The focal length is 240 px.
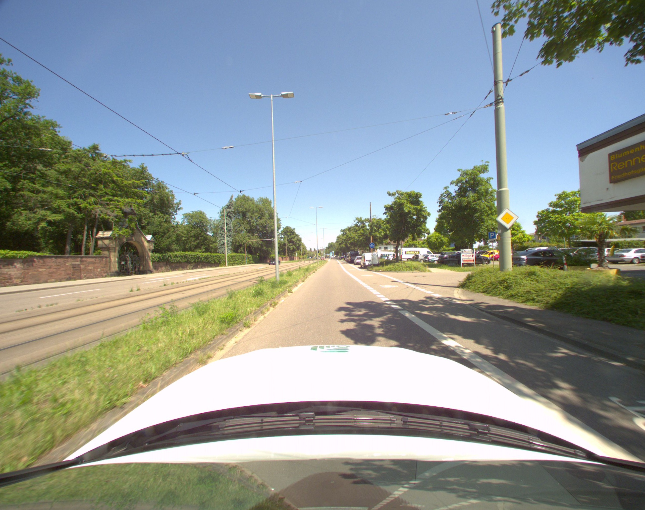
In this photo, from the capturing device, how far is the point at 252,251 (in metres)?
63.5

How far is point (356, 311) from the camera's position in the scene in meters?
6.74

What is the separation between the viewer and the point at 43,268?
55.2 ft

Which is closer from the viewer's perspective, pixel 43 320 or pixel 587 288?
pixel 587 288

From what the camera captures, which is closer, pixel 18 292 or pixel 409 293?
pixel 409 293

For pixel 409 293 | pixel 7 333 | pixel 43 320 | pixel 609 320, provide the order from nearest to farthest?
1. pixel 609 320
2. pixel 7 333
3. pixel 43 320
4. pixel 409 293

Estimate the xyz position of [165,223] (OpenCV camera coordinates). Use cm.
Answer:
(-2015, -366, 3013)

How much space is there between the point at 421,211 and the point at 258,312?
20.7 metres

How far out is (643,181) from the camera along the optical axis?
10.3 m

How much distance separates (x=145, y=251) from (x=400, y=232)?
27476 millimetres

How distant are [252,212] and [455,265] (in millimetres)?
47798

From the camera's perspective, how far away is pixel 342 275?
18.8 m

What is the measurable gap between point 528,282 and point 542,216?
3663 centimetres

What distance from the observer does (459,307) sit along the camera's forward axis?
7.08 meters

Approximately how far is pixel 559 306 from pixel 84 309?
14.6 m

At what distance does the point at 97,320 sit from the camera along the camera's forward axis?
6.63m

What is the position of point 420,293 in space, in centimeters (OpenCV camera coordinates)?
(388, 162, 995)

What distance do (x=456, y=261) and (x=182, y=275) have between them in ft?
93.9

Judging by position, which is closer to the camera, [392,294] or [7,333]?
[7,333]

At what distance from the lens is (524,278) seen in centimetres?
806

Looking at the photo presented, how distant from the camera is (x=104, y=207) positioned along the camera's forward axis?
23.9 m

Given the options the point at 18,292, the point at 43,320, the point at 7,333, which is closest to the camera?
the point at 7,333

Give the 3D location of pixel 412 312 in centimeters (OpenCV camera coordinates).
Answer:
(231, 158, 651)
